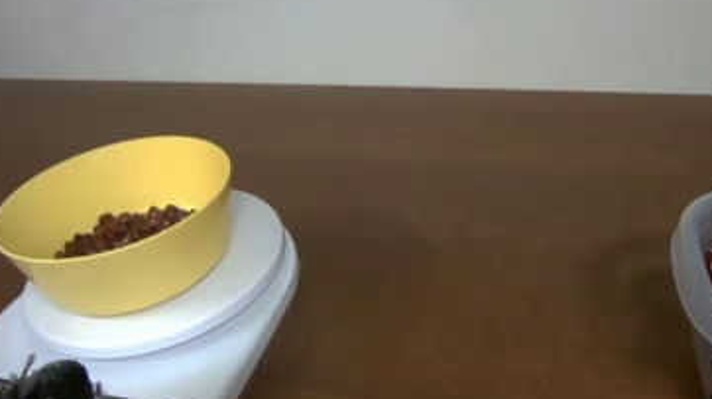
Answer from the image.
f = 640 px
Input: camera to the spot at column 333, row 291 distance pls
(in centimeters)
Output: 38.6 cm
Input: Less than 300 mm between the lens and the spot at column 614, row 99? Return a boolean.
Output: false
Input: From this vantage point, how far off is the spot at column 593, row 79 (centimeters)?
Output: 58.0 cm
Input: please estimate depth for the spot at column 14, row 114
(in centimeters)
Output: 68.8 cm
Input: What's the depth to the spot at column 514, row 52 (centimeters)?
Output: 58.9 cm
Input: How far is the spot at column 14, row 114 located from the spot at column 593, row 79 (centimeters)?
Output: 58.8 cm
